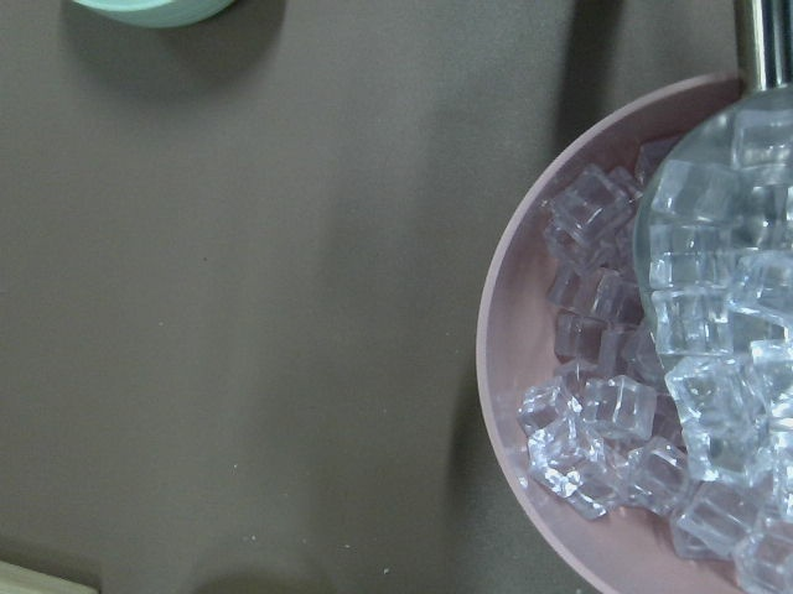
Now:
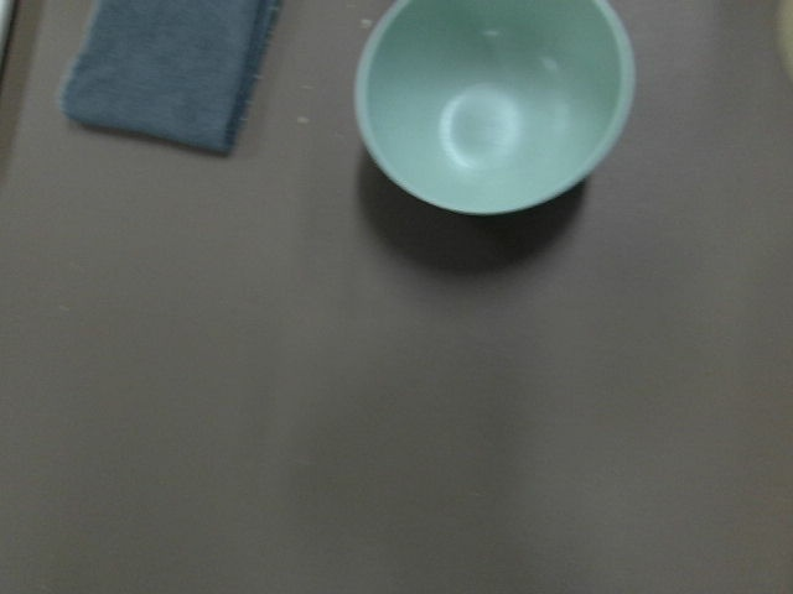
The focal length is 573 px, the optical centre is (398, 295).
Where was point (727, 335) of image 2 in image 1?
[410, 172]
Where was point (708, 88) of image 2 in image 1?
out of view
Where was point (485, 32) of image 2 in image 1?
out of view
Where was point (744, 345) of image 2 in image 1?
[424, 183]
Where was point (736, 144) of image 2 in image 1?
out of view
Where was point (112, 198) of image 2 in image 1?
out of view
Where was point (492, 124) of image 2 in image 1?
out of view
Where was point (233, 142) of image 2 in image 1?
out of view
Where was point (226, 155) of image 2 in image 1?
out of view
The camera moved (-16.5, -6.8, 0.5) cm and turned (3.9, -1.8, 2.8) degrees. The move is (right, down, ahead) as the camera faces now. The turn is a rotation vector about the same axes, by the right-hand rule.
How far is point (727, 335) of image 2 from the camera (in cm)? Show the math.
Match in image 1: (410, 172)
Lens distortion: small
Corrected for the turn = (410, 172) rotated by (-3.9, 1.8, -2.8) degrees = (423, 211)
Shift in x = 423 - 727 = -304 px
Pixels from centre = 423 - 398 = 25 px
Depth = (focal length * move right - pixels from centre * move ahead) / shift = (573 * (-16.5) - 25 * 0.5) / (-304) = (-9454.5 - 12.5) / (-304) = -9467 / (-304) = 31.1 cm
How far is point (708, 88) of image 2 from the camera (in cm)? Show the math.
Match in image 1: out of view, so can't triangulate
Depth by eye ~ 32.4 cm
